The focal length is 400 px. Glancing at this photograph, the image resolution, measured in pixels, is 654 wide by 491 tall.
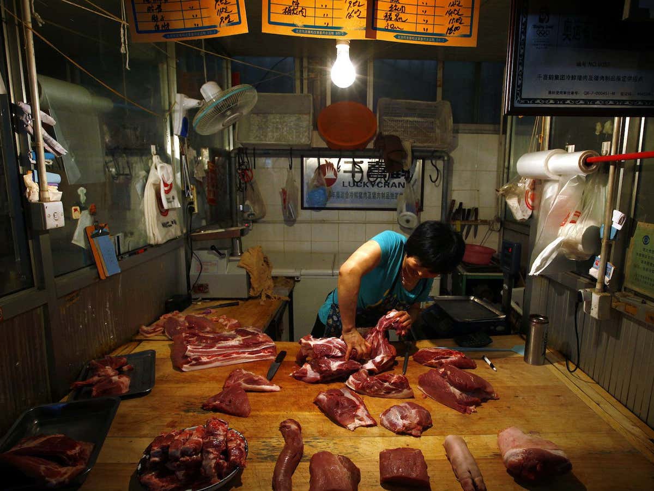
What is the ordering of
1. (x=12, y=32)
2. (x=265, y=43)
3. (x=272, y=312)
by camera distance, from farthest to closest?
1. (x=265, y=43)
2. (x=272, y=312)
3. (x=12, y=32)

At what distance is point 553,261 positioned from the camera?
2.51 meters

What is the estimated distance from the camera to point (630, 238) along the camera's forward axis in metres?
2.13

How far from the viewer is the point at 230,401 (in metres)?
2.15

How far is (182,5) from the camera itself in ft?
7.98

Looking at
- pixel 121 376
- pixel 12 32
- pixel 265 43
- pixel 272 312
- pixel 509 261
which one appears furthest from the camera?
pixel 265 43

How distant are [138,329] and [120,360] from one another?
718 mm

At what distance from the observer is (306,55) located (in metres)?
5.21

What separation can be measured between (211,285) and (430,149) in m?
3.20

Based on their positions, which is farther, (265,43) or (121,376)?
(265,43)

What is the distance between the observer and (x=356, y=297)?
8.88 ft

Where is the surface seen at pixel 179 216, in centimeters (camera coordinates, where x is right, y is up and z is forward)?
(-141, 28, 391)

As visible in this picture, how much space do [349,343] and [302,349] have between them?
315 millimetres

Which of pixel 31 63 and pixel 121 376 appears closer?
pixel 31 63

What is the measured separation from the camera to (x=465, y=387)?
222 centimetres

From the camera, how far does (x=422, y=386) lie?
7.73 feet

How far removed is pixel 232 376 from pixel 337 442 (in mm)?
806

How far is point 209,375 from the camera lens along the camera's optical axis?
255 centimetres

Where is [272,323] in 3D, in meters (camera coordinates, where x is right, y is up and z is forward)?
(-0.52, -0.74, 3.85)

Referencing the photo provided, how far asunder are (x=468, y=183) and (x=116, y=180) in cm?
433

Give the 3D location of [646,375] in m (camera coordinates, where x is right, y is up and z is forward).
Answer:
(1.66, -0.67, 2.03)

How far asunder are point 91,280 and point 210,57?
3.38m
